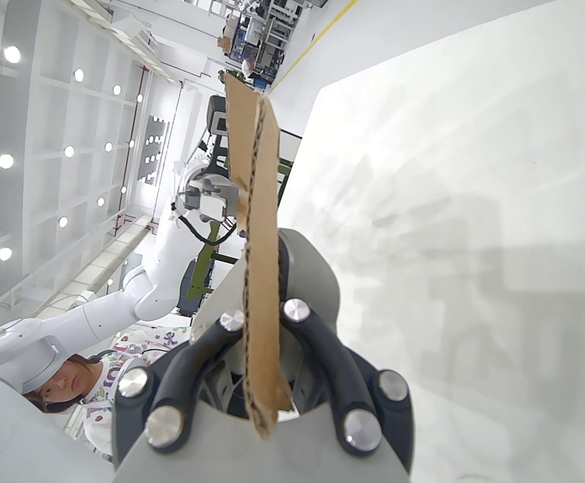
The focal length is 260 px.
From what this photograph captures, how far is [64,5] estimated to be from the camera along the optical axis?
2856 millimetres

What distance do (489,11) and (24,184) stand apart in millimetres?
5579

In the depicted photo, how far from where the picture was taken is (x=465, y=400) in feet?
0.552

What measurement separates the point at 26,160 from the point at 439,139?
5.439 m

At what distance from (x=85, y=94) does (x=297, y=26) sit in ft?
12.132

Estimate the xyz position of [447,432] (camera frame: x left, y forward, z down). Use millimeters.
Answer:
(-106, 173, 130)

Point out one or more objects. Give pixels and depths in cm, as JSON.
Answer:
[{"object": "cardboard", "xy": [260, 216], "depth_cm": 8.7}]

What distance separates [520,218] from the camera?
0.165 meters

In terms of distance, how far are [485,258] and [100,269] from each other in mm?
6340

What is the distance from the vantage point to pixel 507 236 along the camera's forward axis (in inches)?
6.74

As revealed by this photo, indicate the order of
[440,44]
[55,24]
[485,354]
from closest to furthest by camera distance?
[485,354] < [440,44] < [55,24]

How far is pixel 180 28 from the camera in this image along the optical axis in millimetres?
3661

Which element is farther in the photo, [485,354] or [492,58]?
[492,58]

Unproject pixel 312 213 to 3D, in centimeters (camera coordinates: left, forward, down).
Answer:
(-3.6, 49.0, -5.4)

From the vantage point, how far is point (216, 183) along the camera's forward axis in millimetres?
315

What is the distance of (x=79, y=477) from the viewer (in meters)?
0.330

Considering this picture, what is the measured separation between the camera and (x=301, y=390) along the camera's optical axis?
83mm

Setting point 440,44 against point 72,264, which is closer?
point 440,44
